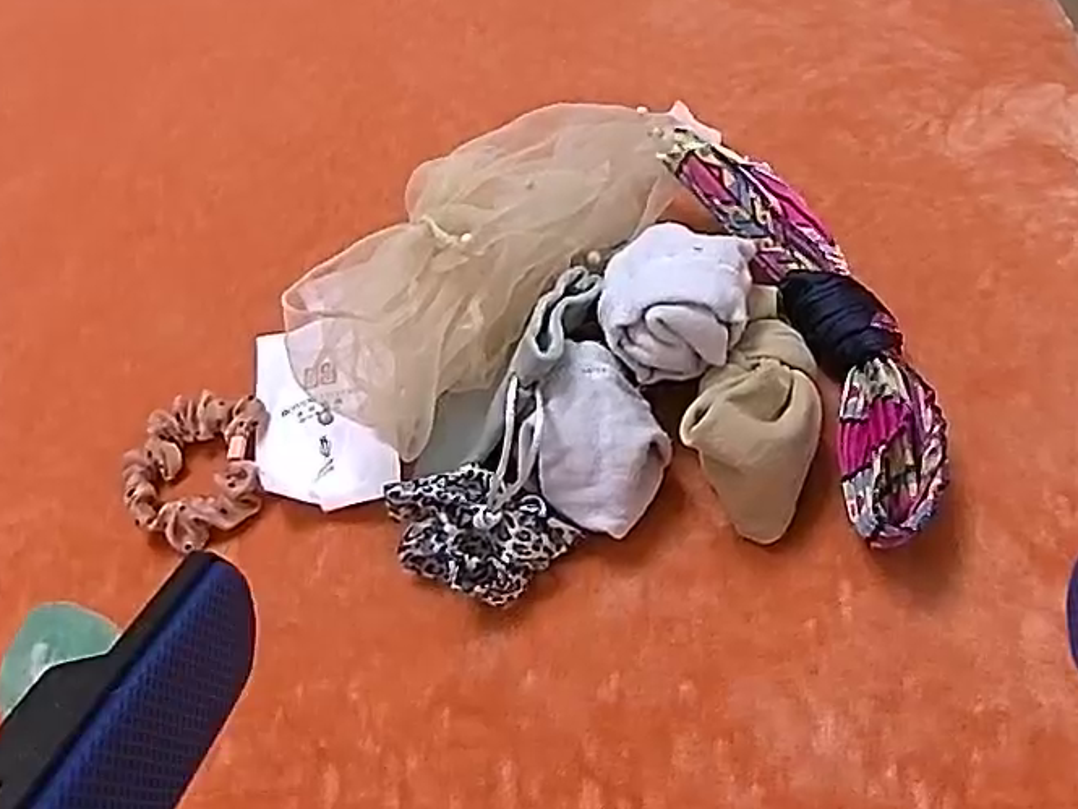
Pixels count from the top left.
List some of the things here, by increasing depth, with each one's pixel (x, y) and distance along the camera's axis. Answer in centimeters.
1. rolled beige sock: [752, 422], 32.7 cm
2. rolled gray sock: [602, 453], 33.3 cm
3. rolled gray sock: [673, 302], 34.6 cm
4. beige sheer fabric: [425, 307], 36.0 cm
5. brown scrunchie: [187, 526], 36.1 cm
6. white paper tag: [305, 451], 38.4 cm

